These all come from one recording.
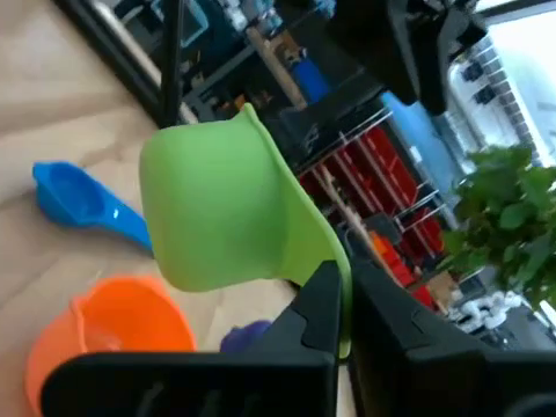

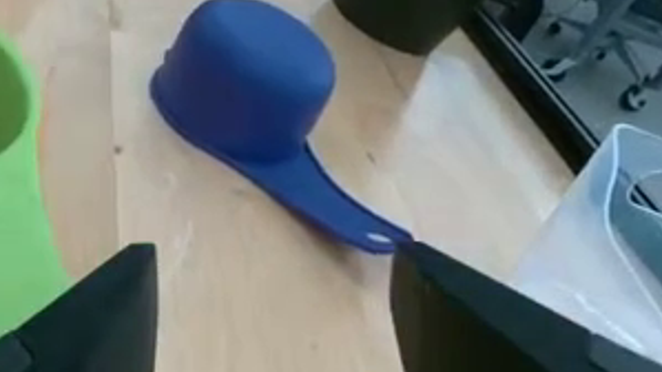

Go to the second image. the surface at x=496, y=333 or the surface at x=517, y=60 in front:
surface at x=496, y=333
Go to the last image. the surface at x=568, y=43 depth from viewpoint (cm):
382
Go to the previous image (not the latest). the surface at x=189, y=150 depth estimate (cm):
13
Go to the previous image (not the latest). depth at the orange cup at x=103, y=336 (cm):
24
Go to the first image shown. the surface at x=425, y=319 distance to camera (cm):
7
